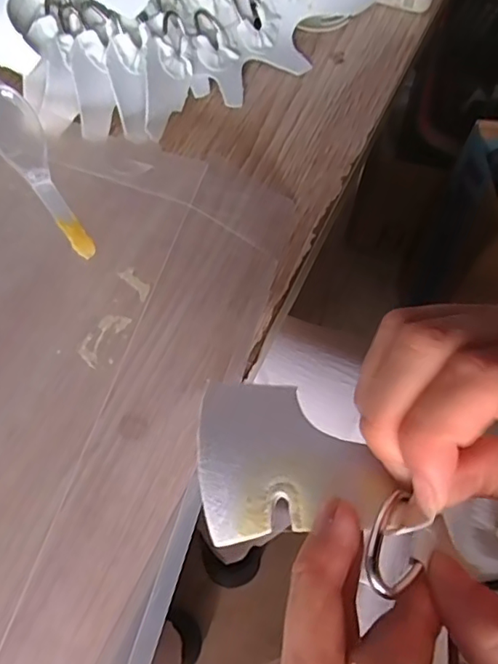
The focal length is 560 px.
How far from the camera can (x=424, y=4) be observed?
1.322 feet

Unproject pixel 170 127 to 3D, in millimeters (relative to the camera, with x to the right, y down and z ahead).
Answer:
(-48, -126, 348)

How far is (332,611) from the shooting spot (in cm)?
12.9

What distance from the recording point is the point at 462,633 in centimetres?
13.3

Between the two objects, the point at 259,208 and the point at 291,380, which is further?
the point at 291,380

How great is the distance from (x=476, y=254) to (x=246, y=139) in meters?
0.490

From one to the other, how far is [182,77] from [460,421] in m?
0.293

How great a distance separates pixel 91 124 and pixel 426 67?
0.785m

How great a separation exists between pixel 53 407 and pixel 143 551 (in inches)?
3.07

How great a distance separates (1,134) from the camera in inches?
10.77

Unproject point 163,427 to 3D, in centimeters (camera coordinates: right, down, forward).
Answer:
(-3.9, 4.4, 25.5)

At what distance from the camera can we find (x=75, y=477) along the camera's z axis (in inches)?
9.58

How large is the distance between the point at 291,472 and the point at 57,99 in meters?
0.258

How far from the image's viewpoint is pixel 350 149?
13.78 inches

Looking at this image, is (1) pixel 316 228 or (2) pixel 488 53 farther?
(2) pixel 488 53

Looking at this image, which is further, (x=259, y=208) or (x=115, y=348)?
(x=259, y=208)

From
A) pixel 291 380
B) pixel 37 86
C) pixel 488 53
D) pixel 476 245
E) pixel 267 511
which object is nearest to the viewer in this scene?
pixel 267 511

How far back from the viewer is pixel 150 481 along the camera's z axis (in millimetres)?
244

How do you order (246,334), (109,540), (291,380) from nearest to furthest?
(109,540), (246,334), (291,380)

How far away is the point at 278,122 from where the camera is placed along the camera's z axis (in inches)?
14.02

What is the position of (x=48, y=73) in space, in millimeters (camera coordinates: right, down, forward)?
(-110, -142, 312)

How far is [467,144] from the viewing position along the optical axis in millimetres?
771

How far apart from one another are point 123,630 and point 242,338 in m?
0.140
